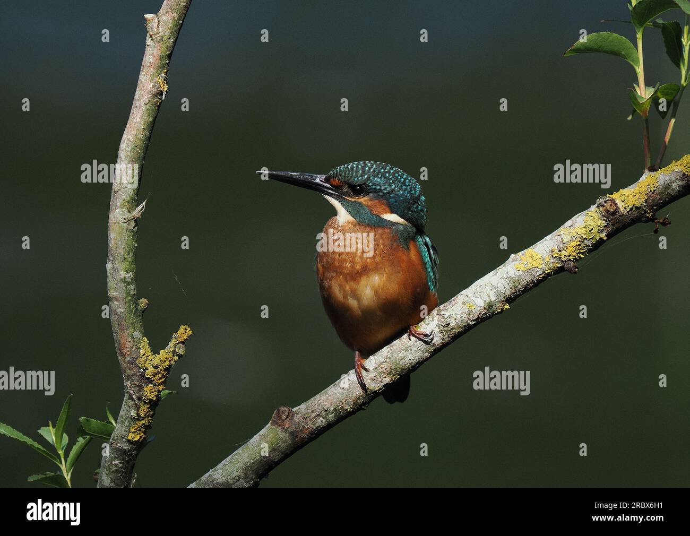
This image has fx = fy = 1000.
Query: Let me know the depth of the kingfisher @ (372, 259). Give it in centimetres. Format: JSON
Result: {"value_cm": 54.4}
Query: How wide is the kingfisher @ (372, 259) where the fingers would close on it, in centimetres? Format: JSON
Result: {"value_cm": 6.6}
